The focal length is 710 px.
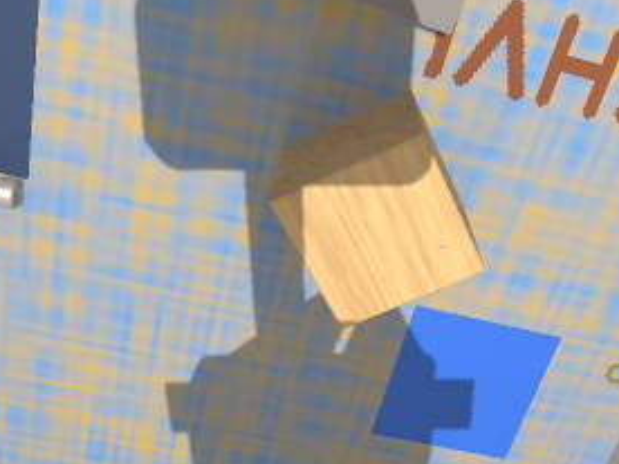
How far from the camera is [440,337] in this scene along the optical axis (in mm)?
251

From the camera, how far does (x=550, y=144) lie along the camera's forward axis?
0.710ft

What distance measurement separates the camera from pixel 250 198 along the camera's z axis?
9.07 inches

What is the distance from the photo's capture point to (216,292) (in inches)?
9.72

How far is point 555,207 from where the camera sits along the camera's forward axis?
0.226 metres

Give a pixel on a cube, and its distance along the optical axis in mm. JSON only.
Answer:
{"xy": [373, 211], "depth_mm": 182}

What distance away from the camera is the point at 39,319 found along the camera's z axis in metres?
0.255

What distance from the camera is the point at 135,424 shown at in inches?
10.83
